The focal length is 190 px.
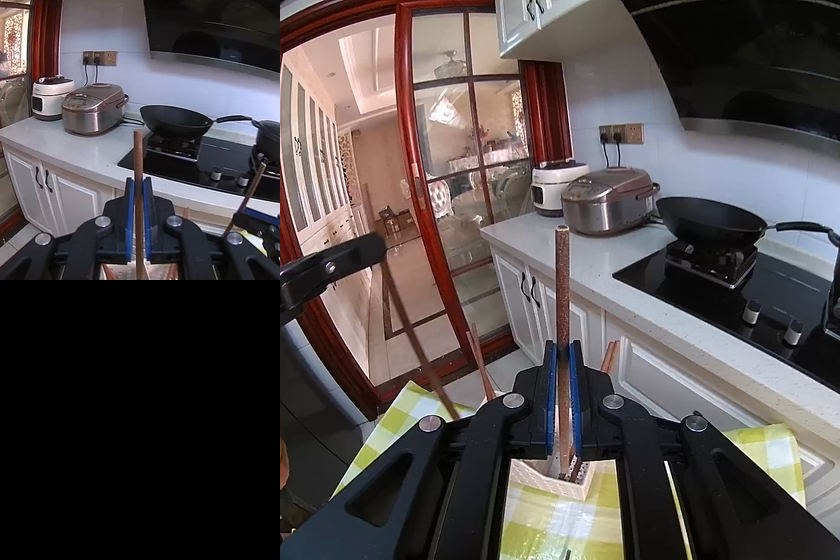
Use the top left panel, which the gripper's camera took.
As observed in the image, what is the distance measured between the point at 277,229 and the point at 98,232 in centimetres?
15.6

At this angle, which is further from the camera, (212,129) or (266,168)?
(212,129)

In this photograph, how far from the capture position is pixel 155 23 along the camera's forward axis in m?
0.771

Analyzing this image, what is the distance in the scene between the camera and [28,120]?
3.496 feet

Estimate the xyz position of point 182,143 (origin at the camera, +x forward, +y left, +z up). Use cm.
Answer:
(76.6, -17.2, -1.5)

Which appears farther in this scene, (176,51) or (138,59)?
(138,59)

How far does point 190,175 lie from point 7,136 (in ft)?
2.939

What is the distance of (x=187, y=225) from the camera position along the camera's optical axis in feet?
0.252

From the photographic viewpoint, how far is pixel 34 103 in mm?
1026

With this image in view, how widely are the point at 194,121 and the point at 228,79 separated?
0.325m

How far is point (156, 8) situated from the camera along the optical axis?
2.315 feet

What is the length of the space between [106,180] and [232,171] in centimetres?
47.2

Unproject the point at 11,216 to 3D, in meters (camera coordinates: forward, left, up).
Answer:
(1.181, 0.991, -0.597)

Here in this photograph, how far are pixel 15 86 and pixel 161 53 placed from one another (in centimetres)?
99.9

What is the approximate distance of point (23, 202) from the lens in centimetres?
107.0

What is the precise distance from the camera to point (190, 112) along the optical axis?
89.1cm

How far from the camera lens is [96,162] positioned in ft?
2.328

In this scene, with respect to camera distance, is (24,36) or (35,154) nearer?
(35,154)

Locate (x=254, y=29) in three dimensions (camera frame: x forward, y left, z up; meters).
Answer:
(0.611, -0.482, 0.460)

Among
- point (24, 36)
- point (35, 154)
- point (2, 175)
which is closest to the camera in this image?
point (35, 154)

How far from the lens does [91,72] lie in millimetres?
1194

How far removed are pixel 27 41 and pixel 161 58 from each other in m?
0.955

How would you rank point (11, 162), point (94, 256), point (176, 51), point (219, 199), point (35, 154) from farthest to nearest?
point (11, 162) → point (176, 51) → point (35, 154) → point (219, 199) → point (94, 256)
